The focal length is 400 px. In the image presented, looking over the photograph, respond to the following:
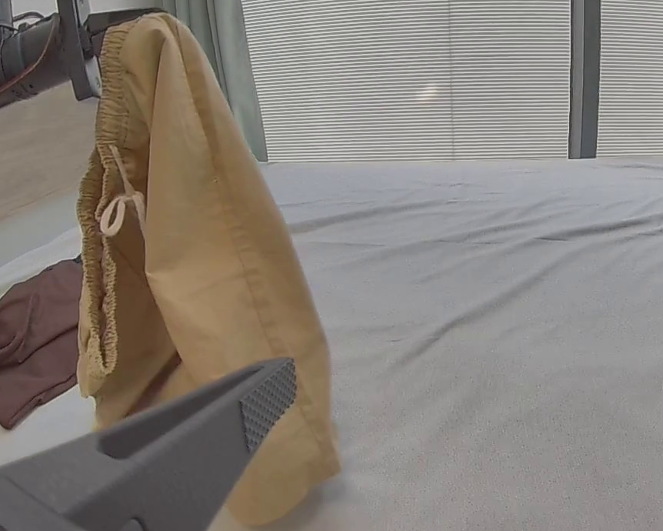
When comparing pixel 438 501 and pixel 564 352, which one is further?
pixel 564 352

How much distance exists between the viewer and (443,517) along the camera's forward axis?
34.8cm

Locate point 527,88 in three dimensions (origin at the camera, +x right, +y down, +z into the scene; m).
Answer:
(0.721, -0.664, 1.280)

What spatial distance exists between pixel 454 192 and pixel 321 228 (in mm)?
396

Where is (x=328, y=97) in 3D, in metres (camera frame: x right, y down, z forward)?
(-0.037, -0.664, 1.552)

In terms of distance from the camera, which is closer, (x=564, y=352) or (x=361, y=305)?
(x=564, y=352)

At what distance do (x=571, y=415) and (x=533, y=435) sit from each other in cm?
5.0

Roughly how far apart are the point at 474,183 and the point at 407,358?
754 mm

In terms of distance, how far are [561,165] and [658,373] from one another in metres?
1.004

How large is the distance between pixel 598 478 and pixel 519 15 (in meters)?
1.480

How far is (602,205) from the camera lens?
0.838 meters

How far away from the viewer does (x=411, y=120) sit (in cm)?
149.2

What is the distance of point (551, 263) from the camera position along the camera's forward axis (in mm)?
667

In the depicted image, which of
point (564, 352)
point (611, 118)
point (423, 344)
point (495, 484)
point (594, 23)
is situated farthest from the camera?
point (611, 118)

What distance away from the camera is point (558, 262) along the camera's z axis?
26.05 inches

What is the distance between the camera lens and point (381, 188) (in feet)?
3.913

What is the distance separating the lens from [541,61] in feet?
3.976

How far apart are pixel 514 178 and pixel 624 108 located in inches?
22.13

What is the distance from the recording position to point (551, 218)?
82.5 cm

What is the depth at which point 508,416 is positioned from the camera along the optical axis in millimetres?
420

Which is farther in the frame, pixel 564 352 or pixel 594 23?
pixel 594 23

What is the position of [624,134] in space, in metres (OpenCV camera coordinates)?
(1.058, -0.450, 1.134)

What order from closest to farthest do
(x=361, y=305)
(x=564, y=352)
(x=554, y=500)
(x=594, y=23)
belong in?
(x=554, y=500) < (x=564, y=352) < (x=361, y=305) < (x=594, y=23)
